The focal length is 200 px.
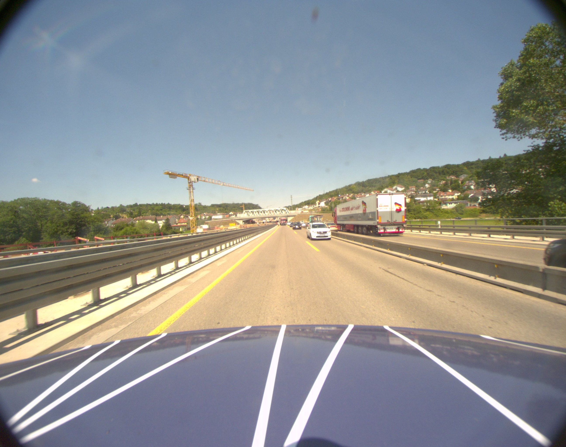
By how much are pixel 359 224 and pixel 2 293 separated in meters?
22.4

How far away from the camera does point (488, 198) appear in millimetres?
20394

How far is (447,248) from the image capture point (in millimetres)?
10826

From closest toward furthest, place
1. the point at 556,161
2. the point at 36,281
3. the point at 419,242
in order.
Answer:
the point at 36,281
the point at 419,242
the point at 556,161

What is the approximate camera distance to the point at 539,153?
2125 centimetres

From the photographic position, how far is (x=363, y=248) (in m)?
11.4

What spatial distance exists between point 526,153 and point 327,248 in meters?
27.6

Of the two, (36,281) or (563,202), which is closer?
(36,281)

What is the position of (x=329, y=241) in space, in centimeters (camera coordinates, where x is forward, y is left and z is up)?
(1628, -375, -130)

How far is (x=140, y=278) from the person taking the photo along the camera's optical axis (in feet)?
15.9

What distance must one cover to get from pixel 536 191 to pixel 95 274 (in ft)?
99.7

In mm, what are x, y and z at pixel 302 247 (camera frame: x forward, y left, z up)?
(13217, -1237, -1444)

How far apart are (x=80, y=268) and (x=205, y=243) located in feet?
19.0

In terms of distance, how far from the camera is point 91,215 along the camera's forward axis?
70.0m

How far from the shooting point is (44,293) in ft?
9.67

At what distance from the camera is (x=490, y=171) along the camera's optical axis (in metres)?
20.4

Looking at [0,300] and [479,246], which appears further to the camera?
[479,246]

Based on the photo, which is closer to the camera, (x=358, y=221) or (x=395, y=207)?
(x=395, y=207)

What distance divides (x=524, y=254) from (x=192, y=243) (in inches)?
538

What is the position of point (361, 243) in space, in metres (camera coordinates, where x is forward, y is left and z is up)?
(11.83, -4.63, -1.04)

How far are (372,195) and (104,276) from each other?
18.7m

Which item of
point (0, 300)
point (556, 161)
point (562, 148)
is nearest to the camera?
point (0, 300)

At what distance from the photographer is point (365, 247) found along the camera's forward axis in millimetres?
11165
